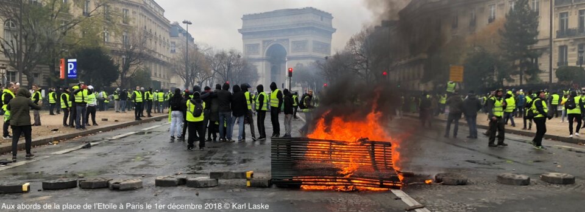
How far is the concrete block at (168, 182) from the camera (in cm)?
697.7
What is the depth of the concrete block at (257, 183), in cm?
695.3
